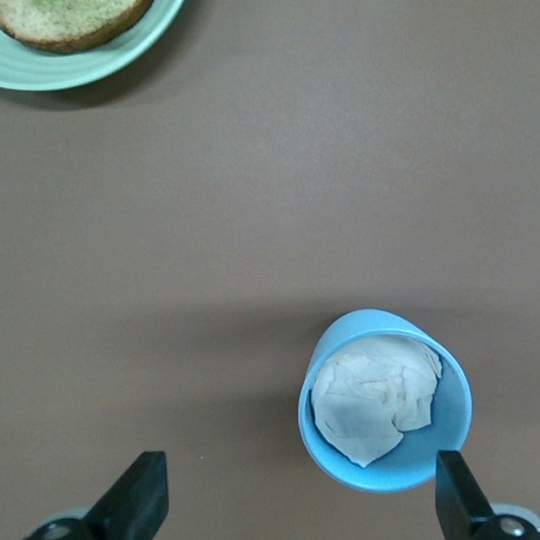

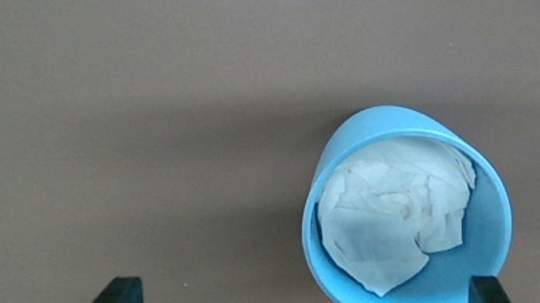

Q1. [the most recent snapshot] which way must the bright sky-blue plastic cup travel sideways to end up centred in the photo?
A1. left

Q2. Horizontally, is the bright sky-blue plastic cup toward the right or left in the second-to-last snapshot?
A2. right

